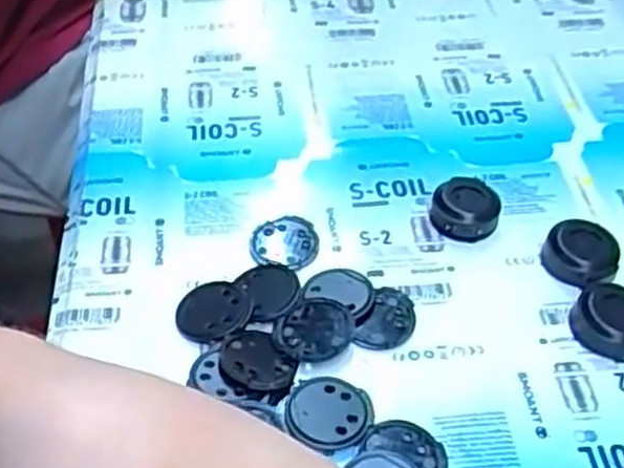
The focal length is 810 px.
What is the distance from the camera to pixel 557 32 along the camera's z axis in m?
0.478

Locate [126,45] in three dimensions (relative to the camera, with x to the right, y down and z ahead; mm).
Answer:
(-106, -107, 457)

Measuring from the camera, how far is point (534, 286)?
336 mm

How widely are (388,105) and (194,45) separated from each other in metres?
0.117

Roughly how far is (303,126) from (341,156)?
1.26 inches

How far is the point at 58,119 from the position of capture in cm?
71.8

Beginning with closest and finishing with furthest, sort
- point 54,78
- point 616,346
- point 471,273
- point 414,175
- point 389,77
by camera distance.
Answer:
point 616,346
point 471,273
point 414,175
point 389,77
point 54,78

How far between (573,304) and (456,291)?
4.6 cm

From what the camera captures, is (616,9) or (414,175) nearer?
(414,175)

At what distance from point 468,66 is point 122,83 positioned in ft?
0.620

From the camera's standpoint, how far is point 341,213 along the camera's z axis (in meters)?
0.365

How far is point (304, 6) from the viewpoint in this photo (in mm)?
491

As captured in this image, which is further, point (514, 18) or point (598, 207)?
point (514, 18)

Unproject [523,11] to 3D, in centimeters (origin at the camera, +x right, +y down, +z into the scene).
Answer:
(12.8, -13.5, 49.2)

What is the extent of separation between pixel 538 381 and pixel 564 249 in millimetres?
62

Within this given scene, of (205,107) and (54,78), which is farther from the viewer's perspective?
(54,78)

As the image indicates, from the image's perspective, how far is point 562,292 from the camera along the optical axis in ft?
1.093

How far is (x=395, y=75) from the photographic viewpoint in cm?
44.2

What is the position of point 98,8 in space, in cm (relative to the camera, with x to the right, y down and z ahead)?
(-13.1, -13.7, 49.0)

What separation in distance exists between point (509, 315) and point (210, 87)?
7.98 inches

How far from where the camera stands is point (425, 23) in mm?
478

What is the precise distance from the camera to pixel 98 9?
1.609ft

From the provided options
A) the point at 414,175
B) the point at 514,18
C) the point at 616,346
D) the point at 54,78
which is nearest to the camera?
the point at 616,346
